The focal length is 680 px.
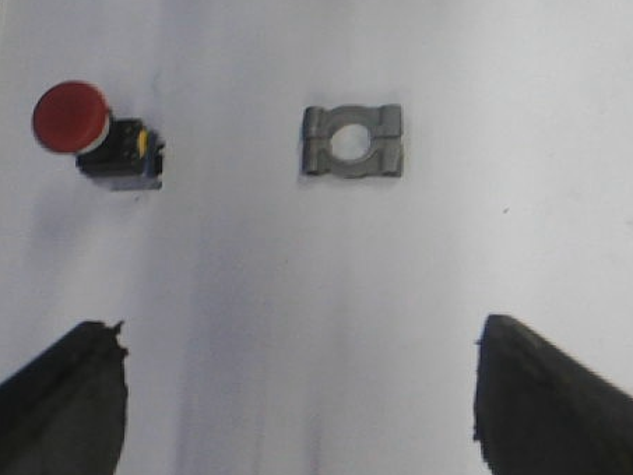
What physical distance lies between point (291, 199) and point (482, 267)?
4.13 inches

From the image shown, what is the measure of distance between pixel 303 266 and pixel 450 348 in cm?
8.4

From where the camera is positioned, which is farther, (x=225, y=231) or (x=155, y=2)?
(x=155, y=2)

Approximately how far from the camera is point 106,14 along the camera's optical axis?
0.426 meters

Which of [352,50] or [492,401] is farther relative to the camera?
[352,50]

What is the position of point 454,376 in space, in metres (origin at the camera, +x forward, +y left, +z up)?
(0.329, -0.065, -0.065)

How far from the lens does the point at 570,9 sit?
36.1 centimetres

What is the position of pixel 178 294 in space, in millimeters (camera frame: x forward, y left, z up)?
(369, 75, -30)

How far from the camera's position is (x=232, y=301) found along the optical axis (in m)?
0.361

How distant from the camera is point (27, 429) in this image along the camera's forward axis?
3.21 inches

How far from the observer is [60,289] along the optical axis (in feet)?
1.261

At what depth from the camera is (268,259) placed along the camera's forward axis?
1.190ft

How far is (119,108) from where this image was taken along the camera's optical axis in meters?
0.406

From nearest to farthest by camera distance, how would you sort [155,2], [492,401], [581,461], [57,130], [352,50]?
[581,461] < [492,401] < [57,130] < [352,50] < [155,2]

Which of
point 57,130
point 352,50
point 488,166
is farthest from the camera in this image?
point 352,50

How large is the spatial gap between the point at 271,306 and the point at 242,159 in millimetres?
85

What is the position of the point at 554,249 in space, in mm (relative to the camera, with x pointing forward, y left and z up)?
(333, -113, -5)

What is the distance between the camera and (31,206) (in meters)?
0.402

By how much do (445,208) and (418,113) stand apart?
0.055m

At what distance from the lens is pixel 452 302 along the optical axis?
0.337 metres

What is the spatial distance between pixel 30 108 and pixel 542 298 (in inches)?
12.53

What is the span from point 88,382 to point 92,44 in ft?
1.217

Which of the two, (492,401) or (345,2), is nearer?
(492,401)
